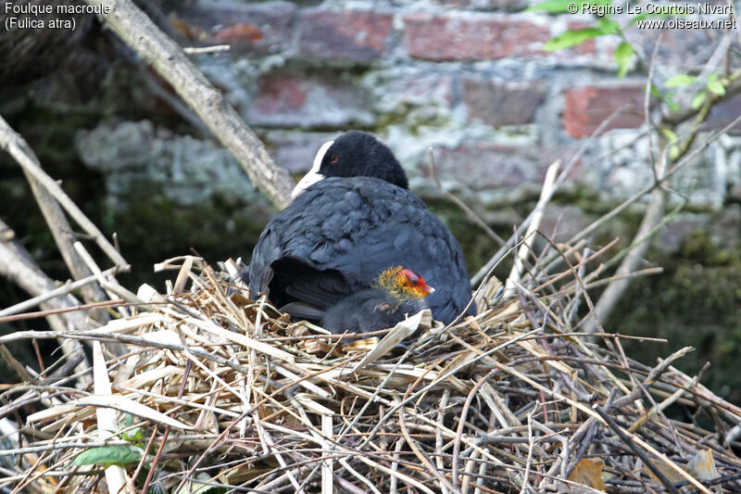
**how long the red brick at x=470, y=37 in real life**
About 0.19m.

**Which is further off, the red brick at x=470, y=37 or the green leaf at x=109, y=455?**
Farther: the red brick

